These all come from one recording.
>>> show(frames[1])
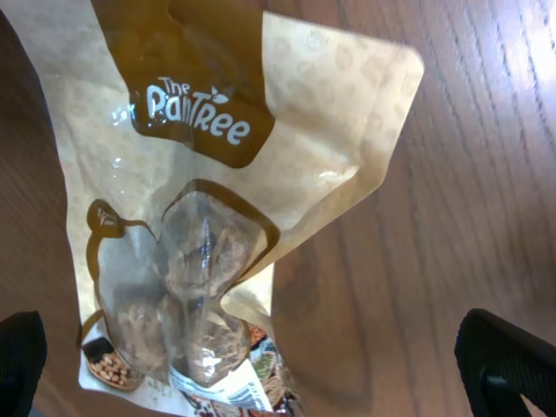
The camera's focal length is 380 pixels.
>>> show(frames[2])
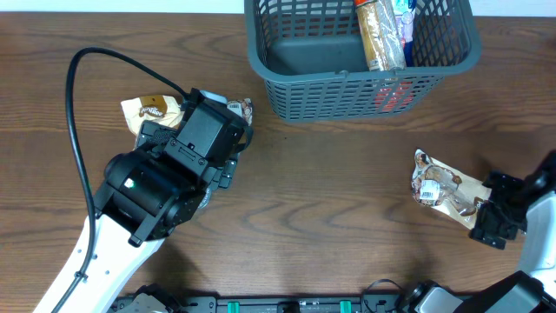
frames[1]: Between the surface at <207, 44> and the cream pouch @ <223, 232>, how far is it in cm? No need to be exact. Around 7 cm.
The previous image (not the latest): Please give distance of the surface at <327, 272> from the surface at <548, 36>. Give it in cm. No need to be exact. Around 13 cm.
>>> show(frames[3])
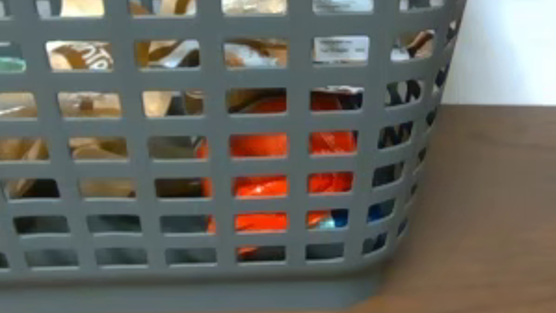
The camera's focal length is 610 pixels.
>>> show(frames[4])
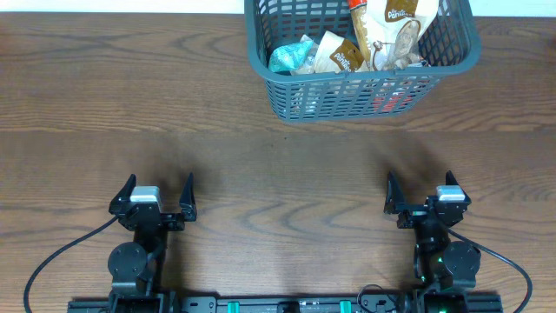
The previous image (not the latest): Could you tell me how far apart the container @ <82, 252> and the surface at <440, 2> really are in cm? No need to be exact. Around 21 cm.
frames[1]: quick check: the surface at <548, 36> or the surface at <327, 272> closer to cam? The surface at <548, 36>.
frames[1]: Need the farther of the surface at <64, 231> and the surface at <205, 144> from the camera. The surface at <64, 231>.
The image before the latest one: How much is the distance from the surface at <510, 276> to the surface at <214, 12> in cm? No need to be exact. Around 26 cm.
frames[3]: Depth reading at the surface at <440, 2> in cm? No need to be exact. Around 26 cm.
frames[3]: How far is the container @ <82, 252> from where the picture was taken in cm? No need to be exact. Around 31 cm.
